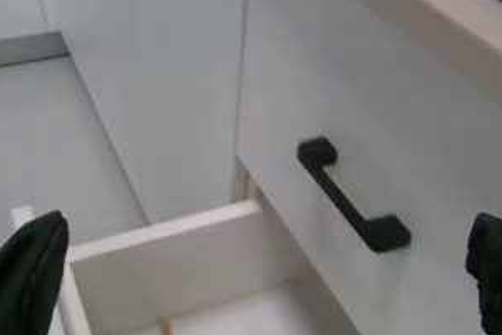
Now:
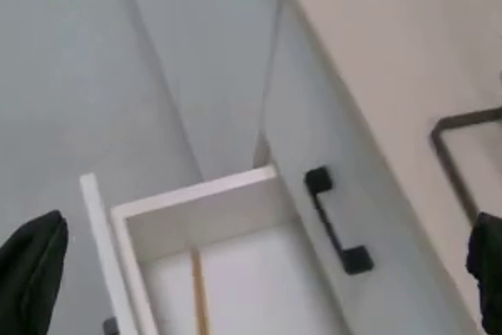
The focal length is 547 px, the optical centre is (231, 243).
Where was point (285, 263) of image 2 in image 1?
[278, 332]
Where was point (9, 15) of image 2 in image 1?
out of view
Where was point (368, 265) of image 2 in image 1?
[403, 239]
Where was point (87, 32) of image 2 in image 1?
[50, 153]
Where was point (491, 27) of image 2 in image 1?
out of view
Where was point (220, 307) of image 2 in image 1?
out of view
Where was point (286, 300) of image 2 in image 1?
out of view
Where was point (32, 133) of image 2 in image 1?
out of view
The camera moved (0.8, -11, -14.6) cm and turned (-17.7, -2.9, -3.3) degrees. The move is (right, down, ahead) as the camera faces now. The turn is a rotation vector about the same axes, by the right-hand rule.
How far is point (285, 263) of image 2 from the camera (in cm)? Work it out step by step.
Same point in image 1: (278, 332)
Lens distortion: small
Corrected for the turn = (278, 332) rotated by (17.7, 2.9, 3.3) degrees = (306, 165)
Parallax in y = 165 − 263 = -98 px
Pixels from centre = 165 − 243 = -78 px
Depth = (focal length × move down − pixels from centre × move ahead) / parallax = (547 × (-11) − (-78) × (-14.6)) / (-98) = (-6017 − 1138.8) / (-98) = -7155.8 / (-98) = 73.0 cm
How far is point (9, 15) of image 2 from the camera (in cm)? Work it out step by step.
Same point in image 1: out of view, so can't triangulate
Depth ≈ 139.9 cm
